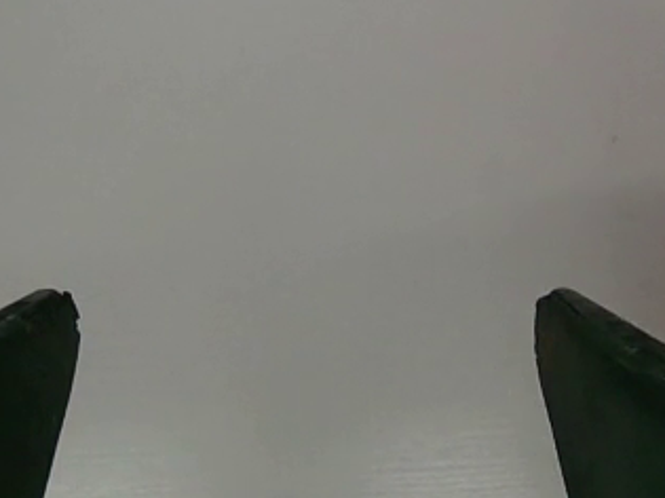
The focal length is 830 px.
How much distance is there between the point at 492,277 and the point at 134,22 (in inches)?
9.59

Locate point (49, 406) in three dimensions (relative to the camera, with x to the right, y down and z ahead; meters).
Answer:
(-0.047, 0.026, 0.138)

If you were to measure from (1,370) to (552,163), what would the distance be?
1.294ft

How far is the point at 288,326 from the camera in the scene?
40.7 cm

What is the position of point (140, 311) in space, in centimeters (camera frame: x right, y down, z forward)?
(-9.2, 3.0, 39.8)

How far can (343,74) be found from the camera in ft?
1.53

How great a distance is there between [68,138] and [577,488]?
35.9cm

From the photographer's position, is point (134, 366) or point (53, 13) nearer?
point (134, 366)

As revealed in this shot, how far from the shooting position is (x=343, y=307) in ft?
1.36

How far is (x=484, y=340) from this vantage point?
1.377 ft

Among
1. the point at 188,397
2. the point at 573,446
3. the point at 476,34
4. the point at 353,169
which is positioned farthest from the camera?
the point at 476,34

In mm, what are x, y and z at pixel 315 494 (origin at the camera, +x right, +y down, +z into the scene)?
(-8, 111, 379)

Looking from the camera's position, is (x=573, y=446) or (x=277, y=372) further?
(x=277, y=372)

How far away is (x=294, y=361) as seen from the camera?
1.315 feet

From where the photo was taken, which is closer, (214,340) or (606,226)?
(214,340)

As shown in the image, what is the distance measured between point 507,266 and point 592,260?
0.05 m

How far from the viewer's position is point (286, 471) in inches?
15.00

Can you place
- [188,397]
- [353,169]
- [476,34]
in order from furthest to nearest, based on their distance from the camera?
1. [476,34]
2. [353,169]
3. [188,397]

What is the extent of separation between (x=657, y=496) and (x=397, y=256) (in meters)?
0.34

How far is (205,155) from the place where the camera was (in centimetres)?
43.5

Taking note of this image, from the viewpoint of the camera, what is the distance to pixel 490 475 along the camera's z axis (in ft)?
1.29

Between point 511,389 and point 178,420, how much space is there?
163 millimetres

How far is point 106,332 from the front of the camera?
0.39 m
